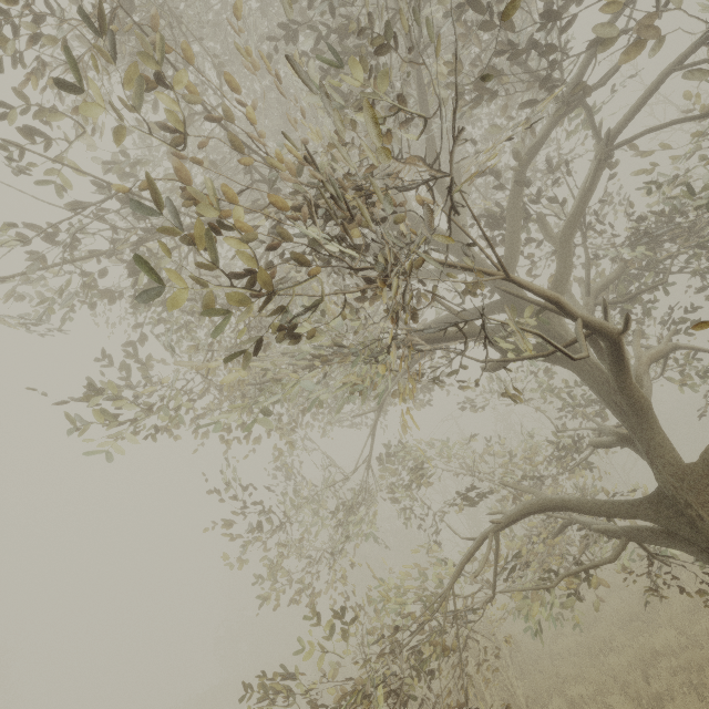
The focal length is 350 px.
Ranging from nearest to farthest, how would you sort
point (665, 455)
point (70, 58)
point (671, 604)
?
1. point (70, 58)
2. point (665, 455)
3. point (671, 604)

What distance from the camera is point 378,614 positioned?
5809 millimetres

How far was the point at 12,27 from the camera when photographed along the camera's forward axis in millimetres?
2783

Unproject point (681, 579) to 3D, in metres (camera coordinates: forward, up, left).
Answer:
(11.65, -7.41, -10.76)

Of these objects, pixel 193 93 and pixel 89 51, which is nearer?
pixel 193 93

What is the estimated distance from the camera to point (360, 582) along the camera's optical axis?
83.5 ft

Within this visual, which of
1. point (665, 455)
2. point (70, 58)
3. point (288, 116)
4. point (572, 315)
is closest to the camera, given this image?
point (70, 58)

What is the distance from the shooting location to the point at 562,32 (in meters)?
3.89

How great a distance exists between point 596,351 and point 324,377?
3.38 meters

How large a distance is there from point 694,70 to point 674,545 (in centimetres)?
524

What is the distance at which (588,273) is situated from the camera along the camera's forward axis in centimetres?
625

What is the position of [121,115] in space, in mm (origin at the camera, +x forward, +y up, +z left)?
(2334, 1572, 1535)

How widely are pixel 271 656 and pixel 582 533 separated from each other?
3095 centimetres

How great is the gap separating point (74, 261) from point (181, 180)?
3043 mm

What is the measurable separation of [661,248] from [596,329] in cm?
521

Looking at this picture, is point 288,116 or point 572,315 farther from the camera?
point 572,315

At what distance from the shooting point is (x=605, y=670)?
27.9 feet

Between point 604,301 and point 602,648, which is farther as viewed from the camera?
point 602,648

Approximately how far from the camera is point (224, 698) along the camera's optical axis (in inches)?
1125

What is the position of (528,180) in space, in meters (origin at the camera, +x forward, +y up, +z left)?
(5.50, 2.71, -2.71)

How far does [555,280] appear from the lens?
216 inches

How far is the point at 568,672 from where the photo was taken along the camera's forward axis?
29.8 feet
